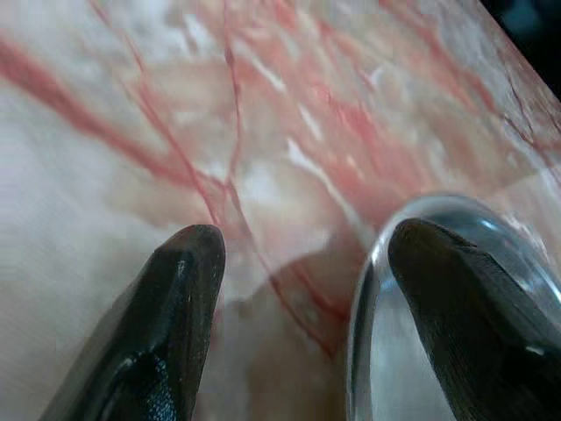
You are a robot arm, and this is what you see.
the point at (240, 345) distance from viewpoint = 4.7 in
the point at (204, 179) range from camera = 5.6 in
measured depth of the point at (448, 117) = 12.3 in
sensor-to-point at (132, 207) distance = 4.8 in
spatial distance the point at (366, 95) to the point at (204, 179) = 6.0 in
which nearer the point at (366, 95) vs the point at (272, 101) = The point at (272, 101)
